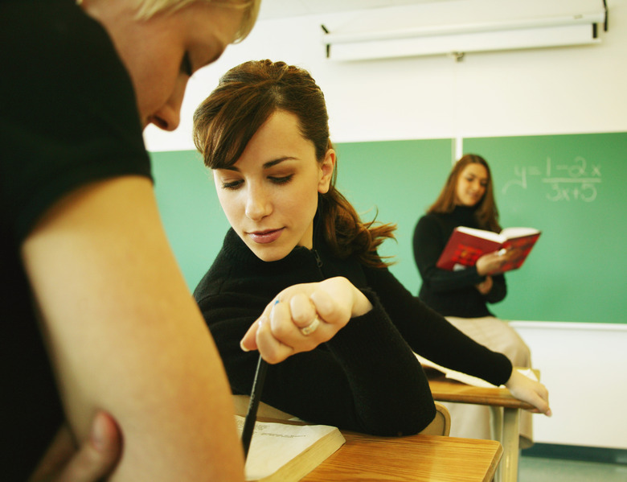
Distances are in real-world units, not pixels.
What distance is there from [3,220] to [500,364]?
1181 millimetres

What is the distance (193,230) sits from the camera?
13.0 feet

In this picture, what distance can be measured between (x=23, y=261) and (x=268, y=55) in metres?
3.90

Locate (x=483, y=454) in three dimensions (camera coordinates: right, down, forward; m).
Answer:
(0.25, 0.31, 0.77)

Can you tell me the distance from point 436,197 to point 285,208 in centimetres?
269

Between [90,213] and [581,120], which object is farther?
[581,120]

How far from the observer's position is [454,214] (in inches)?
123

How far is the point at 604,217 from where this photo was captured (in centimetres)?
334

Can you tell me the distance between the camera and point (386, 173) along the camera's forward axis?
12.1 ft

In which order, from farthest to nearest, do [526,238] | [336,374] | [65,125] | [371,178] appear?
1. [371,178]
2. [526,238]
3. [336,374]
4. [65,125]

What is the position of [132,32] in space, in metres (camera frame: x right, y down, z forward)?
(-0.14, -0.16, 0.41)

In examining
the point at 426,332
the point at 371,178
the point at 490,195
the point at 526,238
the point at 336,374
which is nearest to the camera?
the point at 336,374

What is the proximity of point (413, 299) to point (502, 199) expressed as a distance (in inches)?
93.8

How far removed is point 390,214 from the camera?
3670mm

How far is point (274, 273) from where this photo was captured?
1.08 metres

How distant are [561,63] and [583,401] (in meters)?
2.17

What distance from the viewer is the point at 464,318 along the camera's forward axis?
2.86m

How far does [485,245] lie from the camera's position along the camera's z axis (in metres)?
2.68

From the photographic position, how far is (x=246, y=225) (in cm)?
105

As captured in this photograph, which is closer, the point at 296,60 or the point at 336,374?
the point at 336,374

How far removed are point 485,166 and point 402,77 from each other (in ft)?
3.13

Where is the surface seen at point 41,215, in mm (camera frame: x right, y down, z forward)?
(-153, -14, 298)

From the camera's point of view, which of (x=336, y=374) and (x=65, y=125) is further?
(x=336, y=374)
